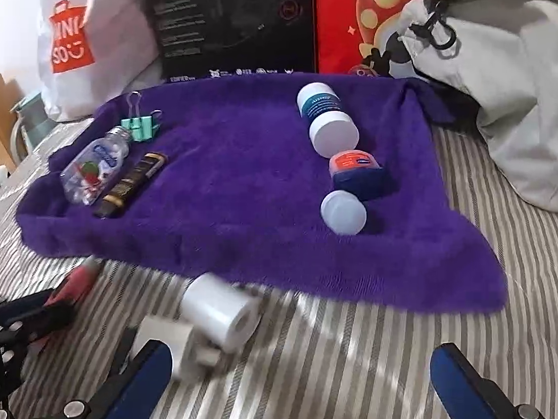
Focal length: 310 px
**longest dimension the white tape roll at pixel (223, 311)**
3.9 cm

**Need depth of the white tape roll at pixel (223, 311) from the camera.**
13.7 cm

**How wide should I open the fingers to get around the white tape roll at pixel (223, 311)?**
2.7 cm

